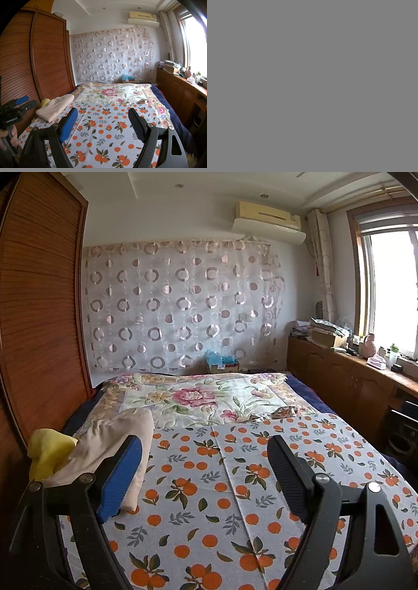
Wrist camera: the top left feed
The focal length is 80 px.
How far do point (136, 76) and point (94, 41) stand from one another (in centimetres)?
151.2

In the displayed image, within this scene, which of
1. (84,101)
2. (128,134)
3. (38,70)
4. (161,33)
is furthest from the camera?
(161,33)

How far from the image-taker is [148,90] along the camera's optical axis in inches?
44.17

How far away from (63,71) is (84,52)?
1152mm

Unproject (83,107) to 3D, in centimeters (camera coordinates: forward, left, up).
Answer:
(43.5, 11.0, -11.5)

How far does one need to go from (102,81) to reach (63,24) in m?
1.763

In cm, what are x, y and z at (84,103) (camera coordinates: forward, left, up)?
(47.8, 11.5, -9.9)

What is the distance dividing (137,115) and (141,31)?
7.733 feet

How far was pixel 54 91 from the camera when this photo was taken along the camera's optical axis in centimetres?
93.2

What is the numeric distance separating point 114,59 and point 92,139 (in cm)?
202.6

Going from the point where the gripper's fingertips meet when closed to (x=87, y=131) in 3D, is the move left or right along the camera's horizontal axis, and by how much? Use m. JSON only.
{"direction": "left", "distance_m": 0.063}

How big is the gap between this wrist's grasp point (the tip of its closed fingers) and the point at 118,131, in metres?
0.201

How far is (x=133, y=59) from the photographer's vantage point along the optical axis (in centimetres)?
190.6

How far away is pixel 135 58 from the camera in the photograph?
1891mm

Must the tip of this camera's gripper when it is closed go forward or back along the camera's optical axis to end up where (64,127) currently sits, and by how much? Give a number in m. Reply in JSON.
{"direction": "back", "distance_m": 0.057}

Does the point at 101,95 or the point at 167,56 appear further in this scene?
the point at 167,56

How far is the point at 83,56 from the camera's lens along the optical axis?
6.875 ft

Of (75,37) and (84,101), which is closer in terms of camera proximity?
(84,101)

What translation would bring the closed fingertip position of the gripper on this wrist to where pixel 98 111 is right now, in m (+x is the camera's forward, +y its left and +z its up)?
(0.273, 0.025, -0.084)

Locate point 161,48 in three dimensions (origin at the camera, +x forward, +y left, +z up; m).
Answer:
(1.601, -1.669, 1.125)

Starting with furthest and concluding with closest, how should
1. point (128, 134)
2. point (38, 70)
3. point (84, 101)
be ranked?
point (84, 101) > point (38, 70) > point (128, 134)

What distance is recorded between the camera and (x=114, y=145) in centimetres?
21.6

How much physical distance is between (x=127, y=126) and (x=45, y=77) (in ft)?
3.202

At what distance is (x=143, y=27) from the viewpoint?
4.905 ft

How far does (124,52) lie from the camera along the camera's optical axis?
1.893 m

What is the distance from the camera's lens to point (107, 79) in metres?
2.247

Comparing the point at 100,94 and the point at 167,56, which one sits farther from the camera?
the point at 167,56
